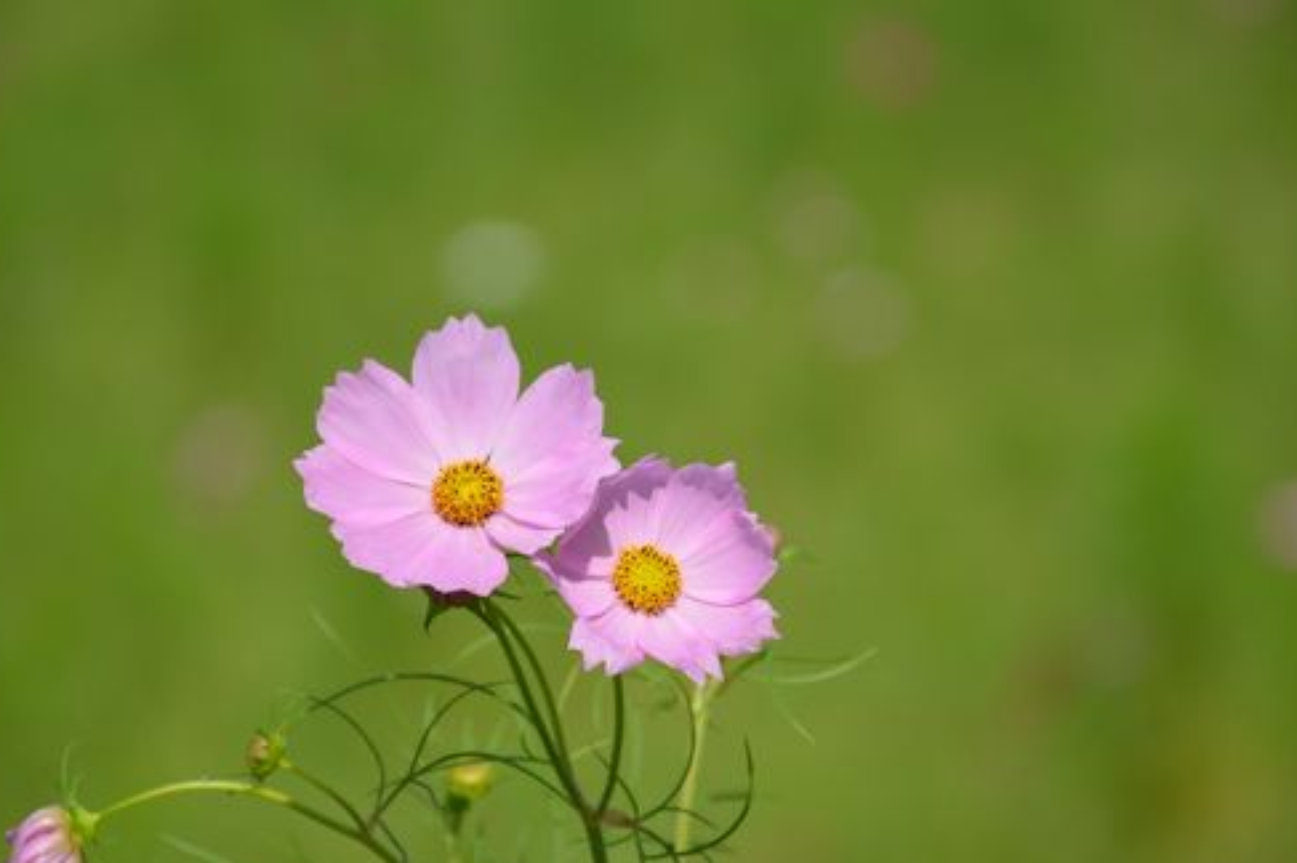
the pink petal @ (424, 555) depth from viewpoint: 43 cm
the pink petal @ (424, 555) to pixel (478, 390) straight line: 7 cm
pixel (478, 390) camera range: 48 cm
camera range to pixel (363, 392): 47 cm
